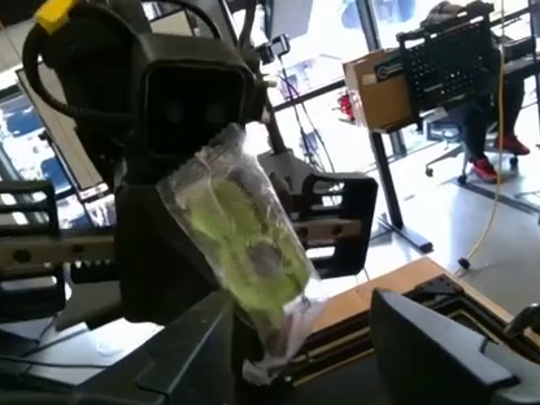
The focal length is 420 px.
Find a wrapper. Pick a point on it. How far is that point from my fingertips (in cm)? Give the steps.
Where the fingertips would meet: pixel (308, 306), depth ~ 10.9 cm
Wrapper: pixel (217, 195), depth ~ 12.8 cm
Ahead = object depth - fingertip depth = 12.8 - 10.9 = 1.9 cm
Right of the fingertips ~ -2.6 cm
Down from the fingertips ~ -3.1 cm
Distance = sqrt(ahead**2 + right**2 + down**2) = sqrt(1.9**2 + (-2.6)**2 + (-3.1)**2) = 4.5 cm
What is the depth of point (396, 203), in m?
2.828
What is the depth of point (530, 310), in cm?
59.7
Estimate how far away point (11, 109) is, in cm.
334.2
